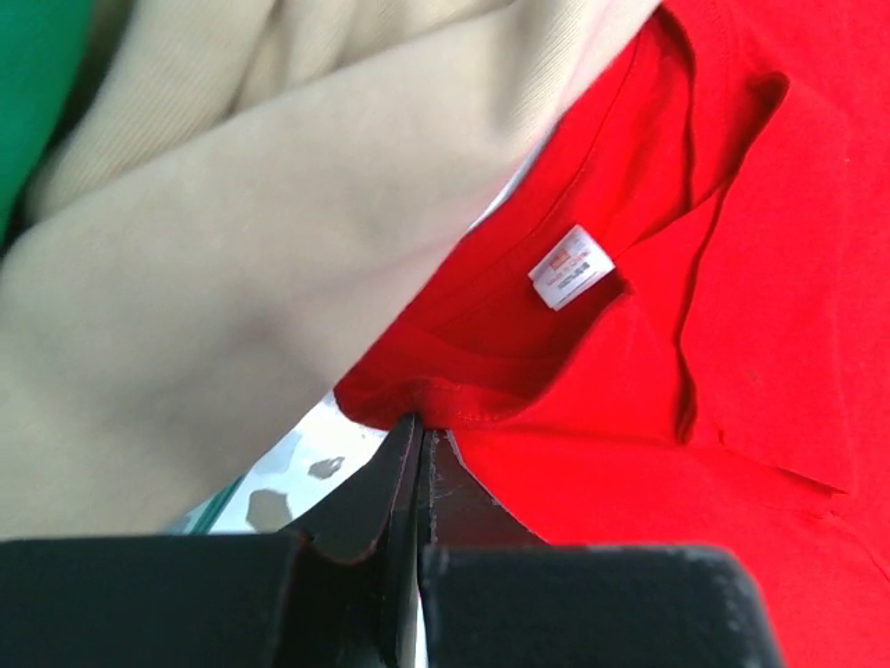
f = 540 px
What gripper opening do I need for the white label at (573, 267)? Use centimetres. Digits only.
1.8
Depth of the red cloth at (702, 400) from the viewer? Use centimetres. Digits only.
22.2
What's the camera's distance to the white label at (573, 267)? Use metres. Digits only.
0.191
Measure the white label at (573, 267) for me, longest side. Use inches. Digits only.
1.0
